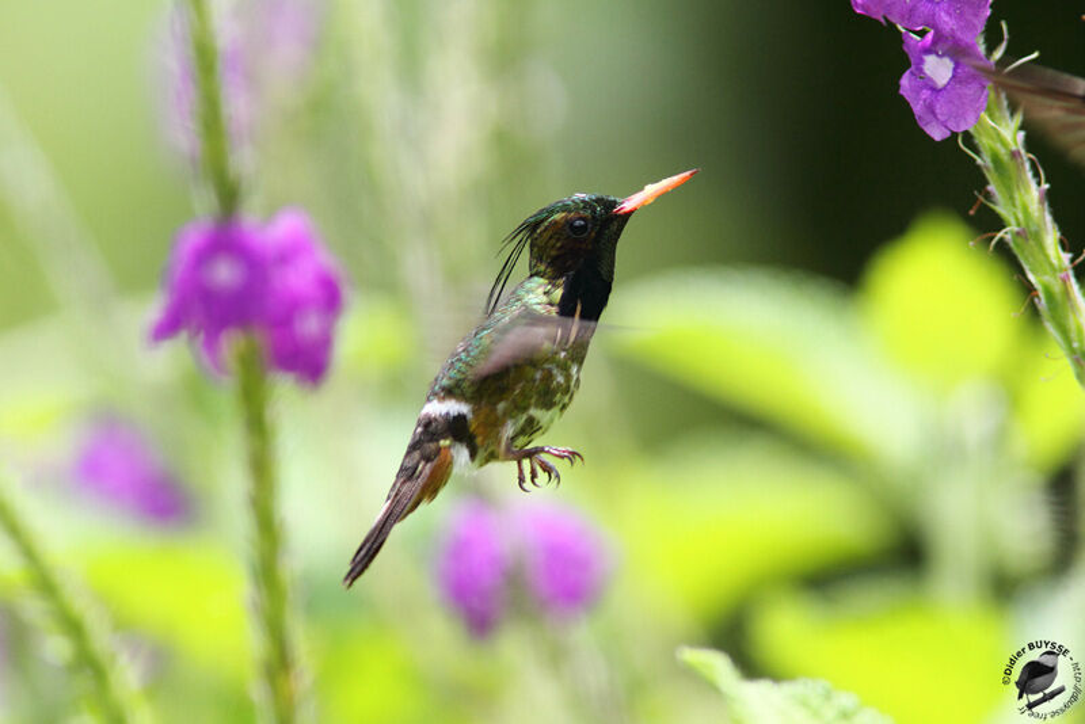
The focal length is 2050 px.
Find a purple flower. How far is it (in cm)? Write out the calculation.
Position in the image: (255, 290)
Edges: (170, 267), (339, 313)
Size in pixels = √((339 − 170)² + (313 − 267)²) = 175 px
Actual size ≈ 2.8 cm
Distance from the camera = focal length × actual size ÷ size in pixels = 2050 × 2.8 ÷ 175 = 32.8 cm
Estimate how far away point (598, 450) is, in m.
0.468
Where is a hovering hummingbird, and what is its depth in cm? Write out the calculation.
Position in the image: (514, 355)
Edges: (351, 583), (685, 172)
Size in pixels = √((685 − 351)² + (583 − 172)²) = 530 px
Actual size ≈ 6.9 cm
Distance from the camera = focal length × actual size ÷ size in pixels = 2050 × 6.9 ÷ 530 = 26.7 cm
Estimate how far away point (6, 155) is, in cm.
47.5
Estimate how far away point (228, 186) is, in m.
0.326
